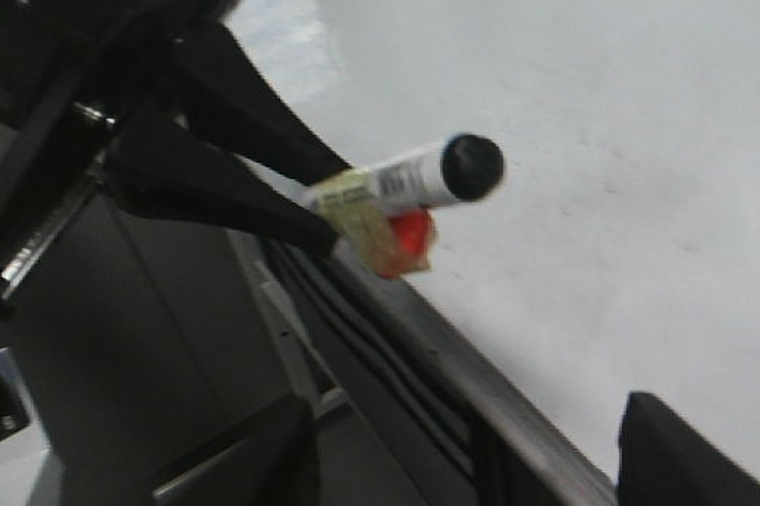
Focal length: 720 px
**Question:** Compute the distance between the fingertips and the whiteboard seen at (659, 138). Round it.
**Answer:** around 19 centimetres

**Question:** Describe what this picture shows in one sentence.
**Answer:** A black robot gripper holds a white marker with a black end, with tape and something red attached, in front of a large whitish surface with a grey edge.

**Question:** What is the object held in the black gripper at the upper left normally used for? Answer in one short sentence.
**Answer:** It looks like a marker, which is used for writing or drawing.

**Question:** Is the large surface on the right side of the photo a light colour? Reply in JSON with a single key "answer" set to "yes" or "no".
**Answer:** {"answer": "yes"}

